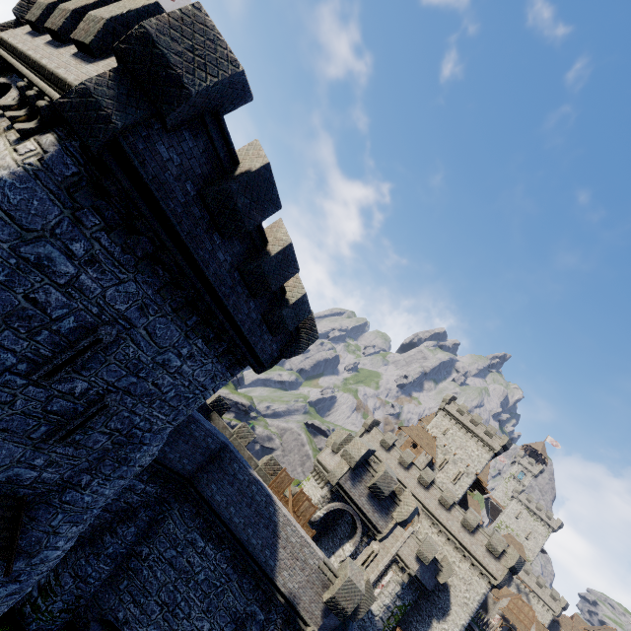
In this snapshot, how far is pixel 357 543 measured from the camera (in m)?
22.1

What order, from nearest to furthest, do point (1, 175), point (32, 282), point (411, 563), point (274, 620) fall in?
1. point (1, 175)
2. point (32, 282)
3. point (274, 620)
4. point (411, 563)

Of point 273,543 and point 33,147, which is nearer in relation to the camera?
point 33,147

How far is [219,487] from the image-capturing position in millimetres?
17219

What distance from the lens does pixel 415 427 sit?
5328 centimetres

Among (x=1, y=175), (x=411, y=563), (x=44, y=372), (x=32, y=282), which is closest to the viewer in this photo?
(x=1, y=175)

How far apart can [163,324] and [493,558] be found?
42.6 meters

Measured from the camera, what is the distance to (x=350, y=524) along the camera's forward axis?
2434cm

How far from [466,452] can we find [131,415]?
5404cm

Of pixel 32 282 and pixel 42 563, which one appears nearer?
pixel 32 282

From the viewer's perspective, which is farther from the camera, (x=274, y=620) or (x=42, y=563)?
(x=274, y=620)

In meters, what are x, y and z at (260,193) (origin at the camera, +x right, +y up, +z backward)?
(-1.37, 3.05, -7.91)

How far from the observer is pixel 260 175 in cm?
763

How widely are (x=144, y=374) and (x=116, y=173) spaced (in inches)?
245

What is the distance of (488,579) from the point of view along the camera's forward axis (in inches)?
1309

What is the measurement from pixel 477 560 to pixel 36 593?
38.5 metres

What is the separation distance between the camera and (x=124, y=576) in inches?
629

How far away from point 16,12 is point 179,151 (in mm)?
10435

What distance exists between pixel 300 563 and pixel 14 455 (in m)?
15.0

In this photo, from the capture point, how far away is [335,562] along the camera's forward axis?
71.4 ft

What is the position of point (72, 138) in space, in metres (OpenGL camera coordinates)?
(-4.52, 3.29, -5.87)

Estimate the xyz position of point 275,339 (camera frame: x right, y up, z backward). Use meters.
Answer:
(-1.65, -1.00, -13.01)

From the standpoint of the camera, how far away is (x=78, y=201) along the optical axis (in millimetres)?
6156
